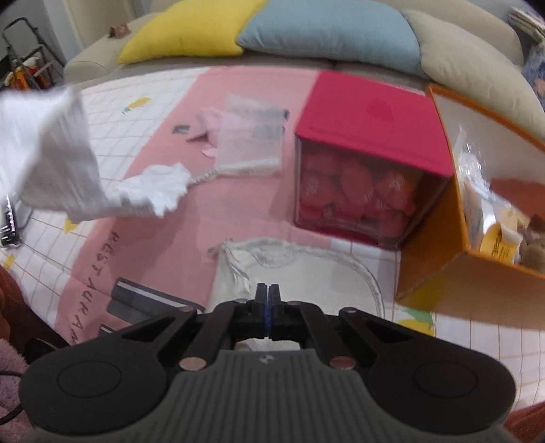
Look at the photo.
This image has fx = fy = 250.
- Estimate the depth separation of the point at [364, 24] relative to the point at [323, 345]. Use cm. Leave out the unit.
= 33.1
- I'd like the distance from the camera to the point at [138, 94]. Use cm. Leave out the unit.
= 45.0
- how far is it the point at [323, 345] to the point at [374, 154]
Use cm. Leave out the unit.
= 13.1
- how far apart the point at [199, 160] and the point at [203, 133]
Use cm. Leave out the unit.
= 4.2
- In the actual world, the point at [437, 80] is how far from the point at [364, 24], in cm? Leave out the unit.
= 20.0
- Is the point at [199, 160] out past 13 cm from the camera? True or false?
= True
